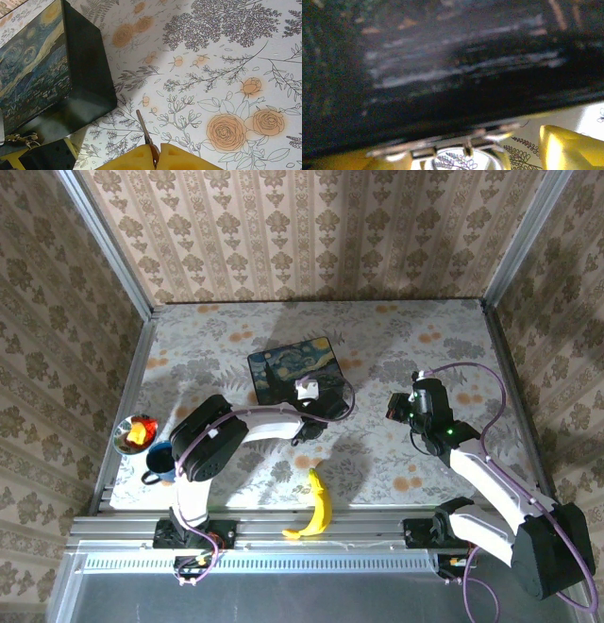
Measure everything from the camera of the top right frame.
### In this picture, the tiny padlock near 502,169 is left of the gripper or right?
right

